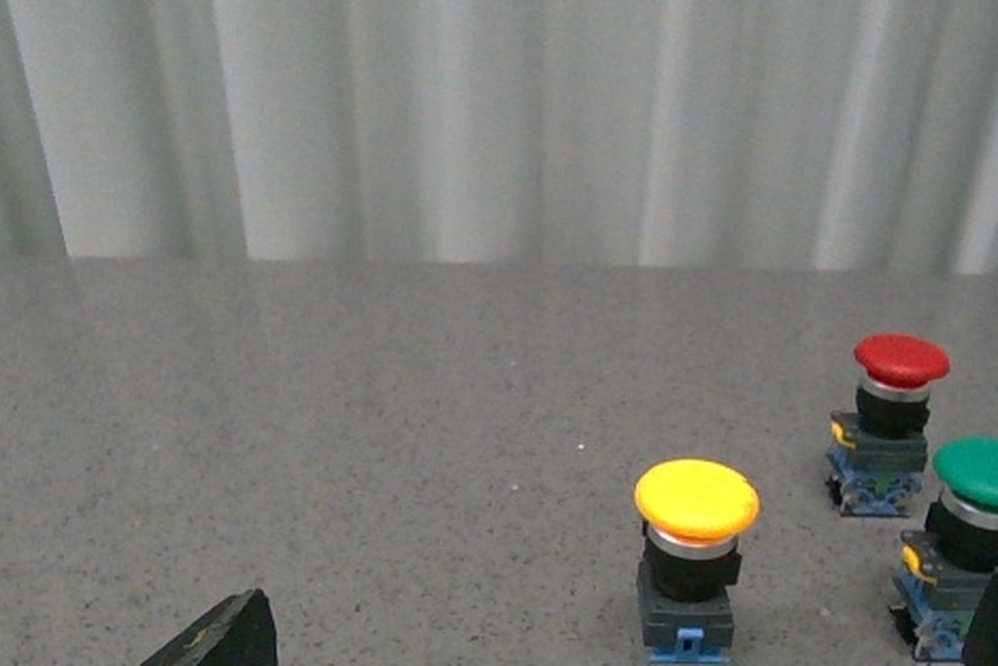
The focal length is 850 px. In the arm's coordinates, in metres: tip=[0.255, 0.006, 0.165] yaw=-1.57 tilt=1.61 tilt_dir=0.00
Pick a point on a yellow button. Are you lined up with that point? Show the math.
Yellow button: pixel (696, 575)
Going straight down, the gripper lands: below the picture
Gap right in the picture ≈ 0.044 m
Gap up in the picture ≈ 0.132 m
Picture right, in the arm's axes = (cos(yaw), sin(yaw)) = (cos(-1.57), sin(-1.57)) = (0.001, -1.000)
Picture up, in the arm's axes = (-sin(yaw), cos(yaw)) = (1.000, 0.001)
Move = gap right × picture right + gap up × picture up = 0.044 × (0.001, -1.000) + 0.132 × (1.000, 0.001) = (0.132, -0.044) m
New position = tip + move = (0.255, 0.006) + (0.132, -0.044) = (0.387, -0.038) m
Distance to move = √(0.132² + (-0.044)²) = 0.139 m
Lined up (within 0.02 m)? 0.139 ≥ 0.02, so no
